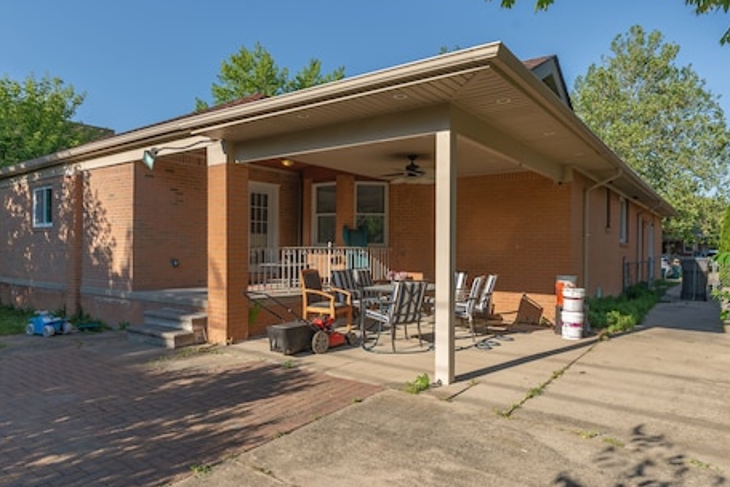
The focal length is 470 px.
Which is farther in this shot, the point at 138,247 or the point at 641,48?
the point at 641,48

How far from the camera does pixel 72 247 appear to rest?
1008cm

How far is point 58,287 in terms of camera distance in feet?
35.4

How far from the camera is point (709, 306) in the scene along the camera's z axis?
1392cm

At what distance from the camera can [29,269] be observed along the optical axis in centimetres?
1181

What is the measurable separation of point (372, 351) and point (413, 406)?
98.3 inches

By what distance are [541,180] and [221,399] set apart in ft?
25.6

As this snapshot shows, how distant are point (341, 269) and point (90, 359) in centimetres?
457

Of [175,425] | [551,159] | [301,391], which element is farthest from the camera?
[551,159]

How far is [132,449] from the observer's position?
12.3ft

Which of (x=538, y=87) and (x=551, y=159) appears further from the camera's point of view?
(x=551, y=159)

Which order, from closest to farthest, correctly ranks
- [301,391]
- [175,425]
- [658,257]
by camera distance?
[175,425]
[301,391]
[658,257]

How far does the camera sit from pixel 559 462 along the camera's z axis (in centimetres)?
362

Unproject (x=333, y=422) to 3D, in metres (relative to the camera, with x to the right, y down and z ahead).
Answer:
(-0.30, 1.68, 4.42)

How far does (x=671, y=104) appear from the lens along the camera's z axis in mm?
27313

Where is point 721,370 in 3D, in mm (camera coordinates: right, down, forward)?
(4721, 1694, 6427)

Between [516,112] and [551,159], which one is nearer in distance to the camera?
[516,112]

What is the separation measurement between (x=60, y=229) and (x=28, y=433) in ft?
26.6

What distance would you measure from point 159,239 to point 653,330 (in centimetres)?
1009

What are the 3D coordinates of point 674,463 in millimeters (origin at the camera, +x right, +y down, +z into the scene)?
(2338, 1667, 3635)

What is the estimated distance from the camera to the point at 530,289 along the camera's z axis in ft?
33.0

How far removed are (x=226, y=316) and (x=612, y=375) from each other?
566 cm

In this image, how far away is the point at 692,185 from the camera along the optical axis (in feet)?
89.4
